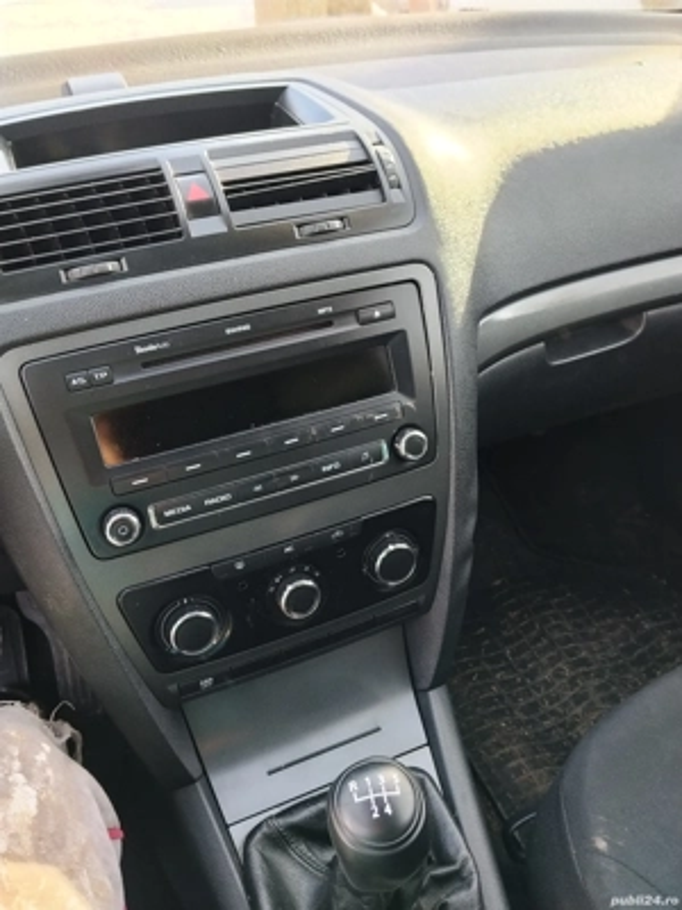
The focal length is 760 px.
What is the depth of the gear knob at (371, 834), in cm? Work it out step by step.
Edge pixels: (377, 758), (377, 892)
True size ≈ 7.8 cm
Size in the image = 892 - 758 = 134 px
Distance from the camera = focal length × true size / size in the image = 760 × 7.8 / 134 = 44.2 cm
